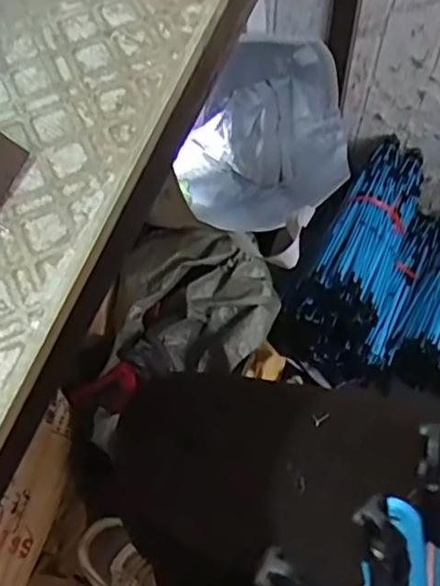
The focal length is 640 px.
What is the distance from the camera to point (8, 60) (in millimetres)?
310

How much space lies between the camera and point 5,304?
0.253m

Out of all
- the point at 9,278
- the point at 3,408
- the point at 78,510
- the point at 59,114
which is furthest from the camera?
the point at 78,510

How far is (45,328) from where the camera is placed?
24.8 cm

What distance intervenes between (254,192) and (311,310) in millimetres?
279

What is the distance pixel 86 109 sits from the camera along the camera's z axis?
29.6 cm

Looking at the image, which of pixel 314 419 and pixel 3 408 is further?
pixel 314 419

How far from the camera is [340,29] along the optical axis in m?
0.894

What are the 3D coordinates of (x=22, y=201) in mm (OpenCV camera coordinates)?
(-83, -38, 275)

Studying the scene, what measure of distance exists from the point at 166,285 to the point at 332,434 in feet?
1.593

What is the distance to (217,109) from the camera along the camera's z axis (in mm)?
1085

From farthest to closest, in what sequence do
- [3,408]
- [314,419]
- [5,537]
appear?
[5,537] > [314,419] > [3,408]

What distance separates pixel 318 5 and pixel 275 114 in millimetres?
195

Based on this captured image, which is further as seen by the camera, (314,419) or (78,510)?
(78,510)

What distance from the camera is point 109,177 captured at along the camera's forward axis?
0.910 ft

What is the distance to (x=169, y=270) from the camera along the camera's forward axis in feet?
2.902

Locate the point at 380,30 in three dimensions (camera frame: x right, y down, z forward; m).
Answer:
(0.214, -0.349, 0.872)

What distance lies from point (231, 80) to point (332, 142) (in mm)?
228

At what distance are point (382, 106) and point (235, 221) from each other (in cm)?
28.8

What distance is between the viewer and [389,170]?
987 millimetres

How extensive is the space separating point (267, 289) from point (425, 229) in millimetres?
340

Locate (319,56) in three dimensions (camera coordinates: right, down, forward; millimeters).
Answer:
(124, -294, 814)

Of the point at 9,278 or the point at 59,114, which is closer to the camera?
the point at 9,278
